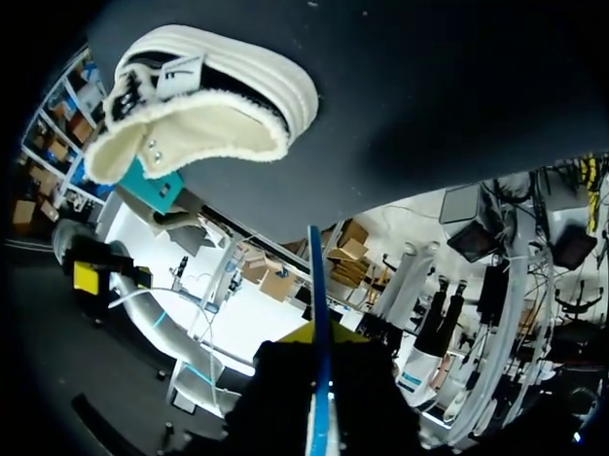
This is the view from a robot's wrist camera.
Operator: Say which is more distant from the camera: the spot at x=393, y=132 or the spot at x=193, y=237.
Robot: the spot at x=193, y=237
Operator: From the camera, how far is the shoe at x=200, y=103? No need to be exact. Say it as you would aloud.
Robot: ten centimetres
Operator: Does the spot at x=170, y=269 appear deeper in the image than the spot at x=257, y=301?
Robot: nope
